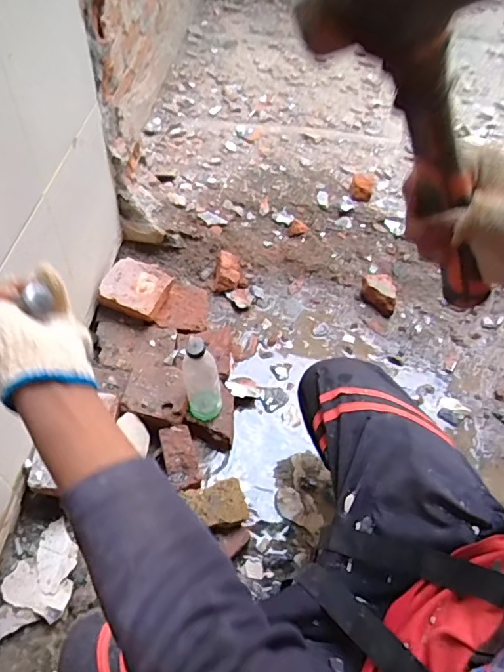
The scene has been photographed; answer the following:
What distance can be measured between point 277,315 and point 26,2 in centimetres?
68.3

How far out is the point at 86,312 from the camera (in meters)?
0.928

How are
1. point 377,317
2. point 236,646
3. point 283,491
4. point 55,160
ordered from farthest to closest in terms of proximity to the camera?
point 377,317
point 283,491
point 55,160
point 236,646

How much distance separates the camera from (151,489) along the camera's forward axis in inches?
12.59

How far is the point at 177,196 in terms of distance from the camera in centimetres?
114.7

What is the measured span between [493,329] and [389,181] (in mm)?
478

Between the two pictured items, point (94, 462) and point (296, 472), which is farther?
point (296, 472)

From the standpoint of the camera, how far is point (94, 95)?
31.96 inches

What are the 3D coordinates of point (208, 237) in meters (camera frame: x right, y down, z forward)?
(-0.101, -0.228, 1.122)

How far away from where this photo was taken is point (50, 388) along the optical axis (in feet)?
1.089

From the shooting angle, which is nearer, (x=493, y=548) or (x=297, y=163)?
(x=493, y=548)

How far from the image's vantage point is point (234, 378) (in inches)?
37.51

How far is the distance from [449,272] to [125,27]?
1.125 m

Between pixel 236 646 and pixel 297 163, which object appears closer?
pixel 236 646

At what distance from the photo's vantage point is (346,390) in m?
0.685

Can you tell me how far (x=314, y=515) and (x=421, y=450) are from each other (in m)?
0.282

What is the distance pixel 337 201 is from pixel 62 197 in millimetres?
692

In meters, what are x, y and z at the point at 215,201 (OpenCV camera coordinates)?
(-0.088, -0.326, 1.177)

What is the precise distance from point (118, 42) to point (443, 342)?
3.336 ft

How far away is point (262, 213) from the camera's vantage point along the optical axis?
118.8 centimetres

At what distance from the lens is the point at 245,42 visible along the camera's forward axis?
1.686 meters

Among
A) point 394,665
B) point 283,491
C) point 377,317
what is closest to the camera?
point 394,665

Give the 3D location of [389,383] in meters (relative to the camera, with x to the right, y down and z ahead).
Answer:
(0.204, 0.070, 0.732)
